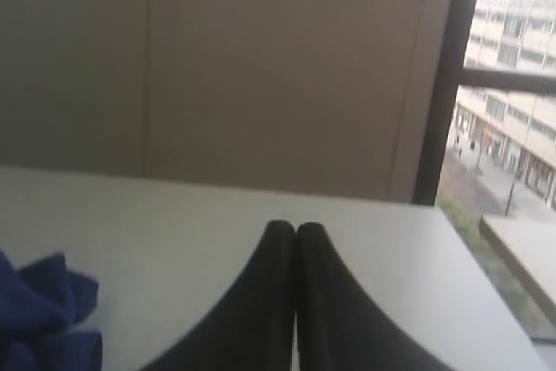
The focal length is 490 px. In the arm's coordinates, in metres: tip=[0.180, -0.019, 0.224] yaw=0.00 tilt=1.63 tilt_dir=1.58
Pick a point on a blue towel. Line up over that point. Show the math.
Blue towel: pixel (32, 323)
Where the gripper would land: below the picture
Gap right in the picture ~ -0.173 m
Gap up in the picture ~ 0.199 m
Picture right, in the arm's axes = (cos(yaw), sin(yaw)) = (cos(0.00), sin(0.00)) = (1.000, 0.000)
Picture up, in the arm's axes = (-sin(yaw), cos(yaw)) = (0.000, 1.000)
Move = gap right * picture right + gap up * picture up = -0.173 * (1.000, 0.000) + 0.199 * (0.000, 1.000) = (-0.173, 0.199) m
Target = tip + move = (0.180, -0.019) + (-0.173, 0.199) = (0.007, 0.180) m
Distance to move = sqrt((-0.173)**2 + 0.199**2) = 0.264 m
Lined up already (within 0.02 m)? 0.264 >= 0.02, so no
